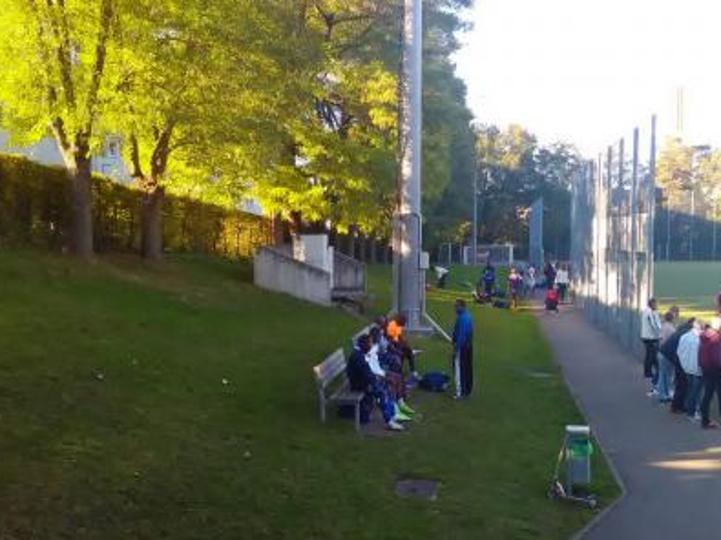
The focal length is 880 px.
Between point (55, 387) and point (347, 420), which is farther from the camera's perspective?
point (347, 420)

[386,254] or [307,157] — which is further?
[386,254]

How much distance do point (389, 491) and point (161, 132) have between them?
42.0 ft

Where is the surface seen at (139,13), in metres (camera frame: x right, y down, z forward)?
(-3.93, -4.58, 16.18)

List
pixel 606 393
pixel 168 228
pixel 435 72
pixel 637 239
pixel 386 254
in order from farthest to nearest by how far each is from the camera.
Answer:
1. pixel 386 254
2. pixel 435 72
3. pixel 168 228
4. pixel 637 239
5. pixel 606 393

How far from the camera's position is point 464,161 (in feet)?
203

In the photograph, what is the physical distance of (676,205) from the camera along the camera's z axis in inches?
2936

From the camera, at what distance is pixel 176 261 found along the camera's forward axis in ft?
74.5

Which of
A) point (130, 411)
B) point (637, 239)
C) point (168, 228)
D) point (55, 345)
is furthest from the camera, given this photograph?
point (168, 228)

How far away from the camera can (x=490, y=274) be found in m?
36.3

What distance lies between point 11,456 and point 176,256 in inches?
679

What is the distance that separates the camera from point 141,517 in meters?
6.64

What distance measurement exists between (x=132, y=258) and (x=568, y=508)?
46.9ft

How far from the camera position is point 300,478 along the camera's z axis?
8.28 metres

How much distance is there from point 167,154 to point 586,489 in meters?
13.4

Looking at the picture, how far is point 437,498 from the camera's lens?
8.25 m

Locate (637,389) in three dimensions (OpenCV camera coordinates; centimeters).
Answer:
(491, 211, 1523)

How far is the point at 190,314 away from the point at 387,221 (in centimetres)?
1911

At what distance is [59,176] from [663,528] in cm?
1498

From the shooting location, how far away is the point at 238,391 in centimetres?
1129

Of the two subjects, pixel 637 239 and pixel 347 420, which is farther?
pixel 637 239

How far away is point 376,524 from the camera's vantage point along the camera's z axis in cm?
737

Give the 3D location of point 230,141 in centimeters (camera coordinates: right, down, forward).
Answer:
(-265, -264, 1842)
